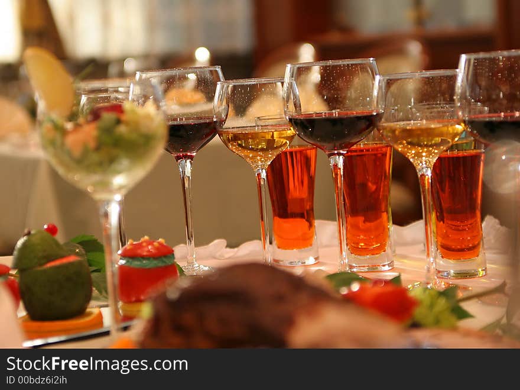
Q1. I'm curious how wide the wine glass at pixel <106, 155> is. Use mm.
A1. 78 millimetres.

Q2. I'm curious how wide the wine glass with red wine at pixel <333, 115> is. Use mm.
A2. 82 millimetres.

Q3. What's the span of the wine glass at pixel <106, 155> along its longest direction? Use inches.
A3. 7 inches.

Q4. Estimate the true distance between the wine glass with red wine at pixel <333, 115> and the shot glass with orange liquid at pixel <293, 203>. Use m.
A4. 0.14 metres.

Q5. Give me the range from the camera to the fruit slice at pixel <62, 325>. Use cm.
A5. 96 centimetres.

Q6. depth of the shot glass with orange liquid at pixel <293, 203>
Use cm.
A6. 121 centimetres.

